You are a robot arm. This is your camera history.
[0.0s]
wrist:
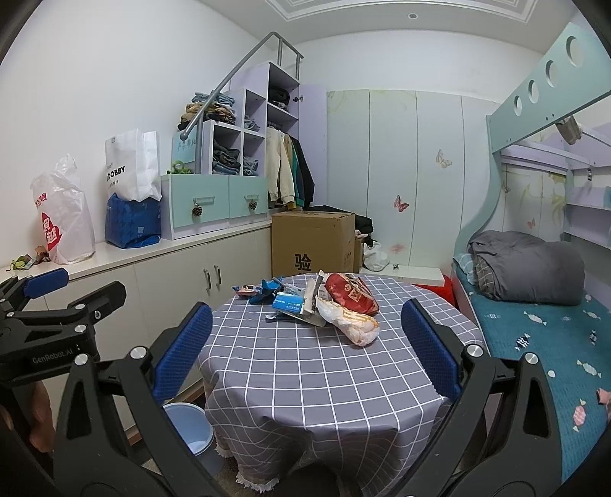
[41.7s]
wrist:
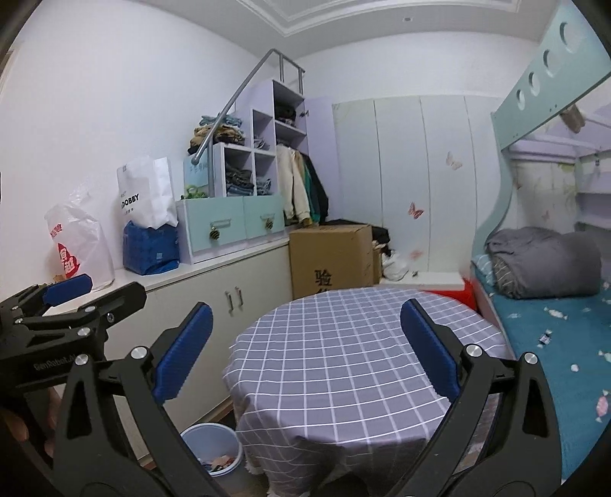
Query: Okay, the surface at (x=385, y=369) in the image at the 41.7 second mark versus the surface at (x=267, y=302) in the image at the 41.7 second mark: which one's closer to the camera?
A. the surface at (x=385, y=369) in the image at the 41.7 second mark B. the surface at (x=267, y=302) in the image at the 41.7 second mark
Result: A
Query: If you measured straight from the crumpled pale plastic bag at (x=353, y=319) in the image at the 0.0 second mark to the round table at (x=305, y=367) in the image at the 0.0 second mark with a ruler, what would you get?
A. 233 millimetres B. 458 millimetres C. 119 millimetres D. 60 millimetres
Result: C
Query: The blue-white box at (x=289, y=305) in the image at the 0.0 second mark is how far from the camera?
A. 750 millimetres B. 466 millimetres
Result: B
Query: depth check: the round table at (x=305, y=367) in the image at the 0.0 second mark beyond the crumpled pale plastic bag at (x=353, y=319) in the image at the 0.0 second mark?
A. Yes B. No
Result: B
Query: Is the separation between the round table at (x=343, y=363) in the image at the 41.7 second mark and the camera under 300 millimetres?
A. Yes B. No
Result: B
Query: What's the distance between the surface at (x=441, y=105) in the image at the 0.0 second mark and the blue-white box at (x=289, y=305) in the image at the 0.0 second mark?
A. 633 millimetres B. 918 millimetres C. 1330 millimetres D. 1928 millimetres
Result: D
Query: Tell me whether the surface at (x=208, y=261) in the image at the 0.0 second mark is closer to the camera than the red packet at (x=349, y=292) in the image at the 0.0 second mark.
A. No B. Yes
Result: A
